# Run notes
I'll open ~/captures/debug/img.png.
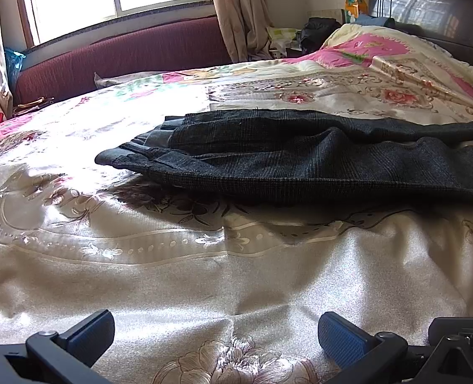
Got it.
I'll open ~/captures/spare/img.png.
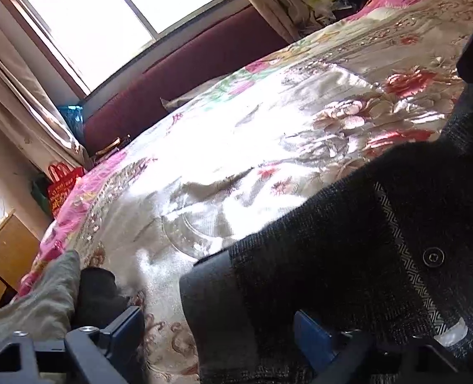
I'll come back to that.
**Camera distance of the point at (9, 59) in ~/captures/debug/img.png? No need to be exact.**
174 centimeters

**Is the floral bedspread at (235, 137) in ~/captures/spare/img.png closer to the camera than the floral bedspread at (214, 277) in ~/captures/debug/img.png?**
Nope

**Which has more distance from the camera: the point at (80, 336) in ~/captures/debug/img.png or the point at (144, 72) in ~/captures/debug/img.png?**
The point at (144, 72) in ~/captures/debug/img.png

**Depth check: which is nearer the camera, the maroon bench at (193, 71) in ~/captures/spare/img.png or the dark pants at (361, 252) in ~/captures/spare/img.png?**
The dark pants

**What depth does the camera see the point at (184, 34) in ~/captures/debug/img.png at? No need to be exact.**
202 centimeters

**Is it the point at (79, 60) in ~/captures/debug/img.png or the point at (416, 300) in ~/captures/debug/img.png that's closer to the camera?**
The point at (416, 300) in ~/captures/debug/img.png

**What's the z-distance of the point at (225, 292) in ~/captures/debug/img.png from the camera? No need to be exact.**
21 centimeters

